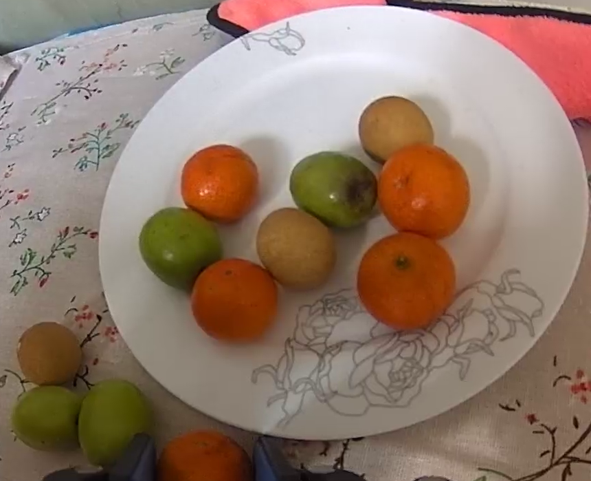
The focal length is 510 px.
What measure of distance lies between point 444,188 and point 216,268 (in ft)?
0.274

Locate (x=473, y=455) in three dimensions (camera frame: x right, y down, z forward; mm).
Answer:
(61, 66, 150)

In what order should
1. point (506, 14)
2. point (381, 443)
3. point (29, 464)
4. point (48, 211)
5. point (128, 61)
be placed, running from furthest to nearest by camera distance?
point (128, 61) → point (48, 211) → point (506, 14) → point (29, 464) → point (381, 443)

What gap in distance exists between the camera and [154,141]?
245 millimetres

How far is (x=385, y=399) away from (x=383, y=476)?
0.025 meters

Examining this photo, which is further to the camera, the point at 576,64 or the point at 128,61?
the point at 128,61

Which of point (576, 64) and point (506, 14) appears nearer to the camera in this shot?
point (576, 64)

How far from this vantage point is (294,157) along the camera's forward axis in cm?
22.6

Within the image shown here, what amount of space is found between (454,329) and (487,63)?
12.1 cm

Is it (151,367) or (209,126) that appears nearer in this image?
(151,367)

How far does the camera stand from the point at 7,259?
253 millimetres

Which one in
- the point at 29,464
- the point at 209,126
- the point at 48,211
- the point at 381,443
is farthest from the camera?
the point at 48,211

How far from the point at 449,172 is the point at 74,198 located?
7.88 inches

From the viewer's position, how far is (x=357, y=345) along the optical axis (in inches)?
6.77

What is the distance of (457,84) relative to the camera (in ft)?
0.699

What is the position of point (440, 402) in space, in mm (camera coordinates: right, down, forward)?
(46, 48, 148)

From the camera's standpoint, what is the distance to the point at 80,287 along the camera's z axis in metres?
0.225

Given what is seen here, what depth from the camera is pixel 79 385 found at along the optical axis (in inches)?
7.72

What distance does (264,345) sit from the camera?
180 millimetres

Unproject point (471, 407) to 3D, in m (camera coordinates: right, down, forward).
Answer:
(0.061, 0.053, 0.159)

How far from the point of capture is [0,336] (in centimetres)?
22.1

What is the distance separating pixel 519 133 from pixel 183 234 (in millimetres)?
139

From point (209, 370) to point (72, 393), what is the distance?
0.056m
